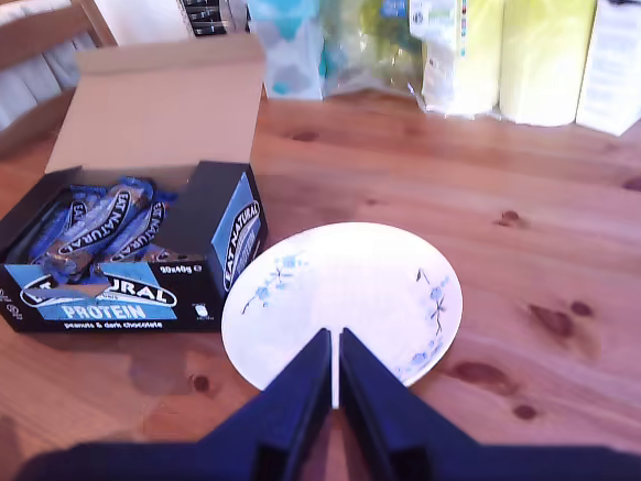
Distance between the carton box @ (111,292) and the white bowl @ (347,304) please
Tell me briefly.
Roughly 200 mm.
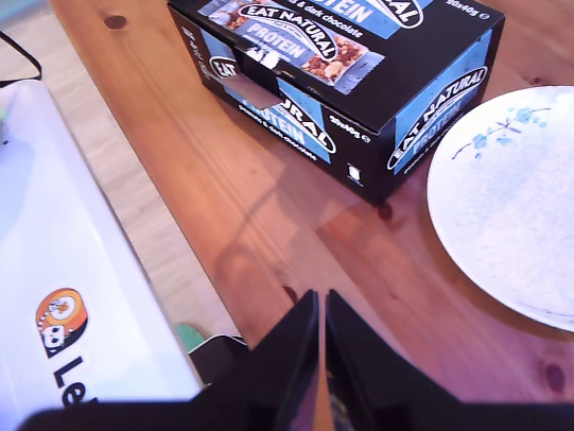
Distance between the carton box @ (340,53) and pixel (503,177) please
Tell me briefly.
Roughly 154 mm.
